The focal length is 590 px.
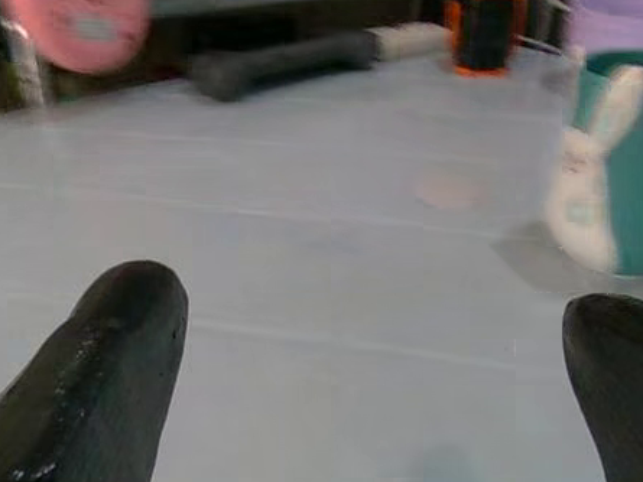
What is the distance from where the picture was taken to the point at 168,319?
0.09 metres

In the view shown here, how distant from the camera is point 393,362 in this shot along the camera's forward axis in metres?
0.24

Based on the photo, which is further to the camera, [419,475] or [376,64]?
[376,64]

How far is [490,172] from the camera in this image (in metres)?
0.40

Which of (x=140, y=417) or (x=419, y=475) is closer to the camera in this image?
(x=140, y=417)

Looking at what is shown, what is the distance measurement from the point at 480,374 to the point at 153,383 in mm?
173

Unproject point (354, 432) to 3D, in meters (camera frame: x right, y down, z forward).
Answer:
(0.012, 0.069, 0.206)

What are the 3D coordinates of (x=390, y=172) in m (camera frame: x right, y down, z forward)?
(0.047, -0.047, 0.402)

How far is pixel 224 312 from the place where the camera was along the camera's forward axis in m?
0.27

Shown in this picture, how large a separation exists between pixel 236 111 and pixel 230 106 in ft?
0.07

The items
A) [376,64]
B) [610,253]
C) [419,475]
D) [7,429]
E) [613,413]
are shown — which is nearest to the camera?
[7,429]

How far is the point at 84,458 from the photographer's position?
0.06 m

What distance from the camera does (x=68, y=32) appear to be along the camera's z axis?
48.7cm

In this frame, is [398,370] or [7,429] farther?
[398,370]

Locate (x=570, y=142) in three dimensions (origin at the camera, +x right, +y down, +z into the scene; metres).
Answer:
(0.116, -0.046, 0.271)

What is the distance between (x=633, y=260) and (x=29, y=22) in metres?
0.47

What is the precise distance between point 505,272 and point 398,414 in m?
0.11

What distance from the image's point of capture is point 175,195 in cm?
38.0

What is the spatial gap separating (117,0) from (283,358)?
0.42m

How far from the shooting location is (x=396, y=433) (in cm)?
20.5

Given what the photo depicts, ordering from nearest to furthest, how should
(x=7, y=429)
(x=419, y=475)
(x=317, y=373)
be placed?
1. (x=7, y=429)
2. (x=419, y=475)
3. (x=317, y=373)

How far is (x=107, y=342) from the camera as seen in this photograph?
72 mm

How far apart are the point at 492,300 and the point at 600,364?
0.615ft
